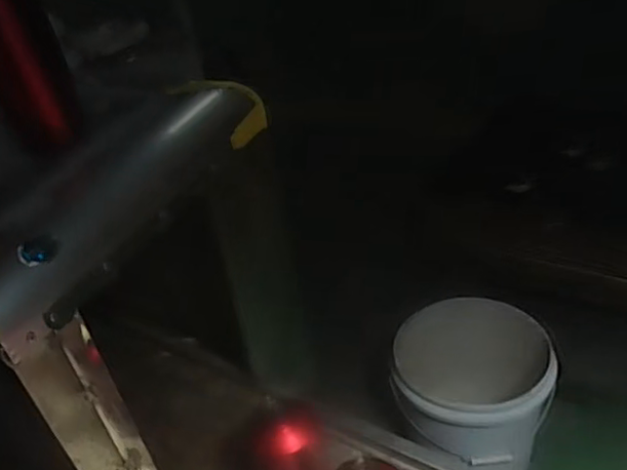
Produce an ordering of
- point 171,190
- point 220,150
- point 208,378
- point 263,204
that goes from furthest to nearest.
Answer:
point 208,378 > point 263,204 > point 220,150 > point 171,190

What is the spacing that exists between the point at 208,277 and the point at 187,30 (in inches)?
16.79

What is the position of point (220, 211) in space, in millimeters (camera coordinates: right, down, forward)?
(-112, -26, 731)

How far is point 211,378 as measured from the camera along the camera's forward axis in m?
0.97

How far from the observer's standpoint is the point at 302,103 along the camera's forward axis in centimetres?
211.8

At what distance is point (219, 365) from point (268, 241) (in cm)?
25.0

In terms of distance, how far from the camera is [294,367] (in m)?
0.96

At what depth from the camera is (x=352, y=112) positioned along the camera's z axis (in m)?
2.18

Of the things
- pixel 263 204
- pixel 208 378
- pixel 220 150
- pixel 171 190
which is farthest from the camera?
pixel 208 378

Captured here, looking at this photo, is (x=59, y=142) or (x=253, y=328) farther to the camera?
(x=253, y=328)

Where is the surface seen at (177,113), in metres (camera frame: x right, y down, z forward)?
(-0.156, -0.134, 0.703)

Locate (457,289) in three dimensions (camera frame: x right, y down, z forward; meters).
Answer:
(0.430, 0.182, 2.125)

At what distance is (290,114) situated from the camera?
212.6cm

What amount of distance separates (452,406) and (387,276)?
2.631 feet

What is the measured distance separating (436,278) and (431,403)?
76.3 cm

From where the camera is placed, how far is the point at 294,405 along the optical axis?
2.298 ft

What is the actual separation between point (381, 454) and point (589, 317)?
53.49 inches

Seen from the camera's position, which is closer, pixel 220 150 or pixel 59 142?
pixel 59 142

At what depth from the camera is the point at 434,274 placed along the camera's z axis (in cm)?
213.0

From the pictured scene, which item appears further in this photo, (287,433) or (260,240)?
(260,240)

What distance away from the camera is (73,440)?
1.989ft

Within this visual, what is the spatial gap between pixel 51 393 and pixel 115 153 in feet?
0.86

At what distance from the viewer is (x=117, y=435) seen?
2.180 ft
